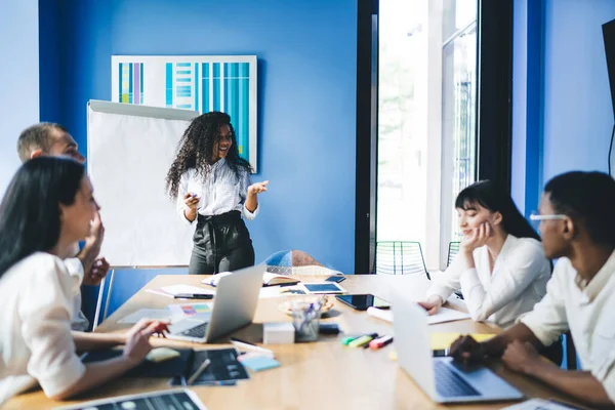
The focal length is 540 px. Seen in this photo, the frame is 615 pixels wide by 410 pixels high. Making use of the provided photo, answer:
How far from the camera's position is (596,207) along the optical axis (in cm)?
141

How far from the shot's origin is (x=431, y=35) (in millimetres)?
4062

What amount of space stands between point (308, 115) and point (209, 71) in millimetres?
748

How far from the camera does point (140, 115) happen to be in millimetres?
3504

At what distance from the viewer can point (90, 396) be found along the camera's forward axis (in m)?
1.21

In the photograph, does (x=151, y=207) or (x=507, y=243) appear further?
(x=151, y=207)

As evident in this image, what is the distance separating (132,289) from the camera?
3.87 metres

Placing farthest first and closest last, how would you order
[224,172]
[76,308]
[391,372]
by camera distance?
[224,172], [76,308], [391,372]

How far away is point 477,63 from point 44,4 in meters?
2.98

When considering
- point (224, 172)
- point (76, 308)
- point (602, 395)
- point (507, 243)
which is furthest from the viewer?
point (224, 172)

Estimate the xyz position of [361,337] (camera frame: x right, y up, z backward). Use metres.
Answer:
(0.16, -0.40, -1.65)

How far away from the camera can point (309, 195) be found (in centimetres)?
383

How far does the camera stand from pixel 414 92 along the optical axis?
4035mm

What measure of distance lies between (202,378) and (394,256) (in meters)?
3.10

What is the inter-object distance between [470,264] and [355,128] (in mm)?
1905

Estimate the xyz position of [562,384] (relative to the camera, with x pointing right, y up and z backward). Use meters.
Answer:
(0.57, -0.40, -1.22)

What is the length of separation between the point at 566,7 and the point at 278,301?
249 cm

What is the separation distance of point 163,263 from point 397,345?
2425mm

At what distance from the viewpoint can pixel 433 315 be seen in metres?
1.97

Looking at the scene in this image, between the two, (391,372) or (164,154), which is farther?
(164,154)

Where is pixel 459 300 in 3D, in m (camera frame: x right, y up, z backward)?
(0.63, -0.40, -2.26)

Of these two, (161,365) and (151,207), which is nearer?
(161,365)

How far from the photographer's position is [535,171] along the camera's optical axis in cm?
356
